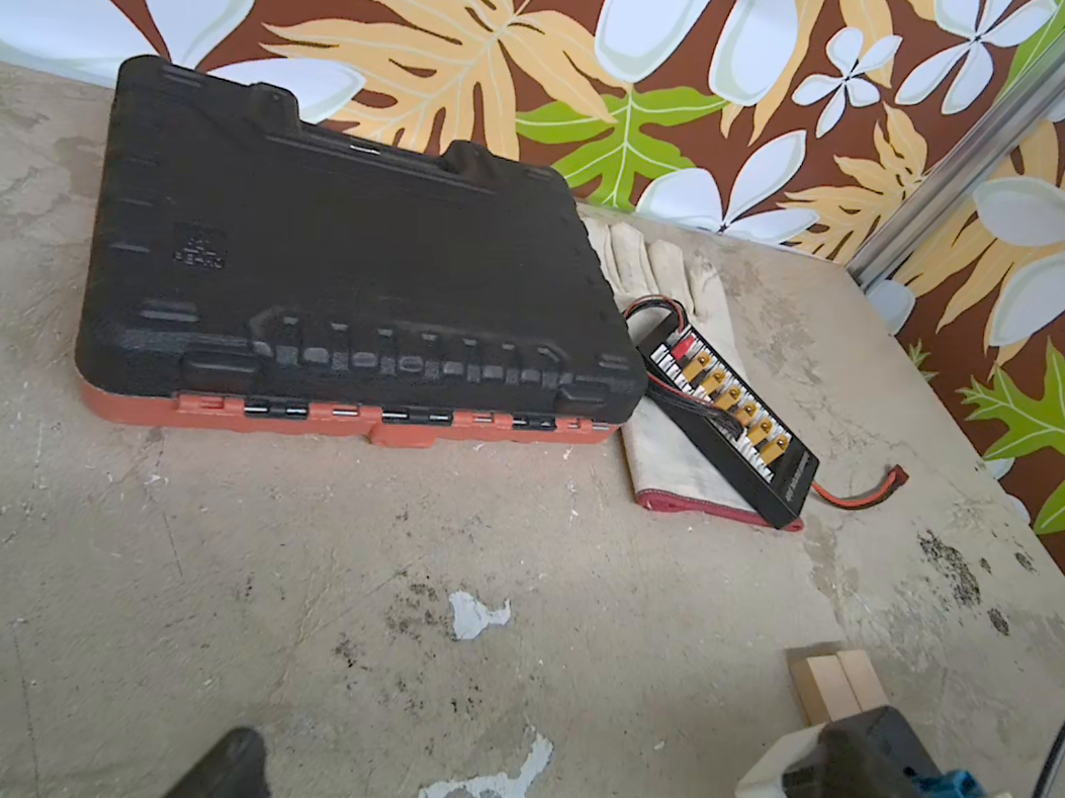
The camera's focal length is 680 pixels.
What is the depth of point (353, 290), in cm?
31.0
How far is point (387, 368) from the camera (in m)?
0.30
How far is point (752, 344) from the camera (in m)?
0.57
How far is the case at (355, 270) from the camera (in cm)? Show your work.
True span ~ 25.3 cm
Edges: (94, 232), (616, 309)
Span in pixels = sqrt((616 - 94)**2 + (309 - 232)**2) = 528 px
Distance = focal length * true span / span in pixels = 680 * 25.3 / 528 = 32.6 cm
